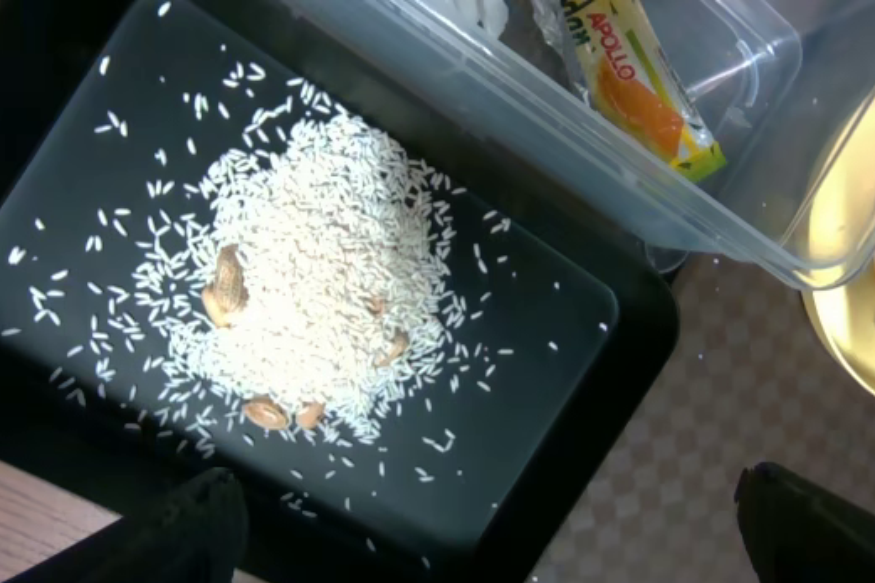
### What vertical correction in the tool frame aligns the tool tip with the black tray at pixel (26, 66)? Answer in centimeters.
up 6.3

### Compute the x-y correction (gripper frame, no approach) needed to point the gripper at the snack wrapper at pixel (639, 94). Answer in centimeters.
right 6.7, up 4.9

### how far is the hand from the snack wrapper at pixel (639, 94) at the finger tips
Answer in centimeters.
20.4

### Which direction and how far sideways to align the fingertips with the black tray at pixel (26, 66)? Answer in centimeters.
left 16.9

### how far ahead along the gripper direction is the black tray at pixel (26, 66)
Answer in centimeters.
14.5

